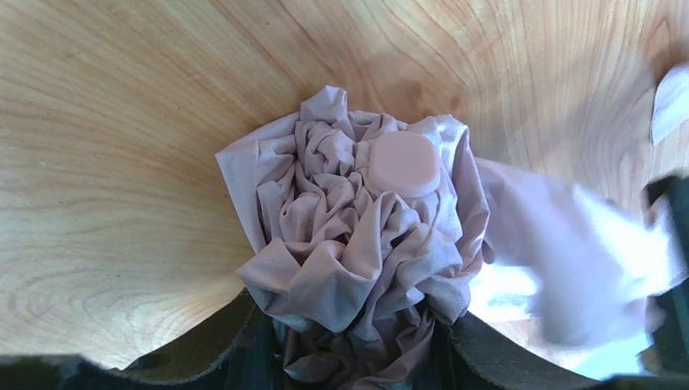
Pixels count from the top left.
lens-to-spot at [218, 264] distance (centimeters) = 13.7
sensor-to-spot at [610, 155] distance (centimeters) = 24.3
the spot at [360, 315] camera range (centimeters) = 9.9
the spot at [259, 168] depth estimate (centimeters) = 11.0
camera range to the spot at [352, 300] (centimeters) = 9.3
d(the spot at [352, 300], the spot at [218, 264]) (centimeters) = 5.9
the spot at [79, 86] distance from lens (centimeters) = 8.9
